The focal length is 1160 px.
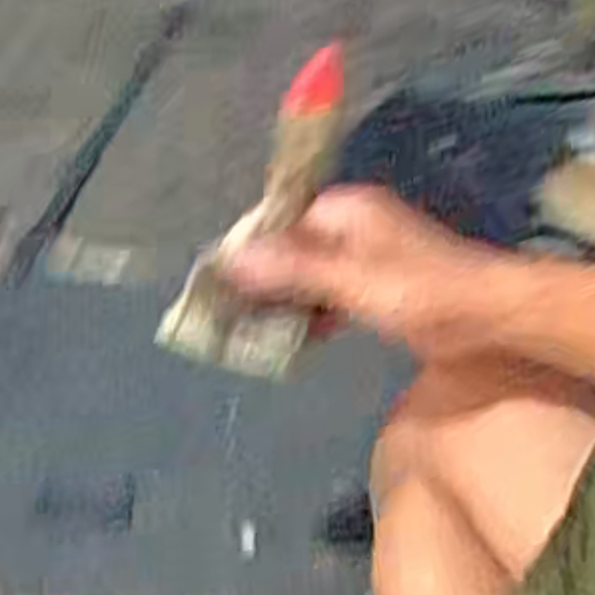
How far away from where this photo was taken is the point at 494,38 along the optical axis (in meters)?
1.236

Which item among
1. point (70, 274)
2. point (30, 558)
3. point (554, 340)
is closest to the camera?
point (554, 340)

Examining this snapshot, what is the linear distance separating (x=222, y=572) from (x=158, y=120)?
0.425m

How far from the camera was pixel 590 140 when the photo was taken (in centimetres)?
102.5

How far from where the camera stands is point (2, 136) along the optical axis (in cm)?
104.1

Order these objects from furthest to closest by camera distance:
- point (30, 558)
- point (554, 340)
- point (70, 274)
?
point (70, 274) > point (30, 558) > point (554, 340)

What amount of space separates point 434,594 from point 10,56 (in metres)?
0.727

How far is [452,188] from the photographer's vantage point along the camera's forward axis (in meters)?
1.054

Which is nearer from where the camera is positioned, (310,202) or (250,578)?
(310,202)

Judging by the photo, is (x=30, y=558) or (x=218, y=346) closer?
(x=218, y=346)

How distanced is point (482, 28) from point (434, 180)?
25.4cm

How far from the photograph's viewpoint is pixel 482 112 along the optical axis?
1.069 m

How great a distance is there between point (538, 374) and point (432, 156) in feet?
1.650

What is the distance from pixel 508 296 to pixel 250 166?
1.973 feet

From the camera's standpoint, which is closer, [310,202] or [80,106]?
[310,202]

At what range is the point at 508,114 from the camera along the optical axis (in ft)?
3.524

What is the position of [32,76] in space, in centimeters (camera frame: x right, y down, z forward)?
(-26.4, -21.9, 116.6)

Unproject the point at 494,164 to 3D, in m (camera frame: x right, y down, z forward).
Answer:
(0.172, -0.115, 1.050)

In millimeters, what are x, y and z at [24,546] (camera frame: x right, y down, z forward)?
(-183, 167, 763)

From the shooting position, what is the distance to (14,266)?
91.1 centimetres

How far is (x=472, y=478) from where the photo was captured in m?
0.619

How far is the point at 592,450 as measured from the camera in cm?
58.6

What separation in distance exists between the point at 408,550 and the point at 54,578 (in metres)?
0.269
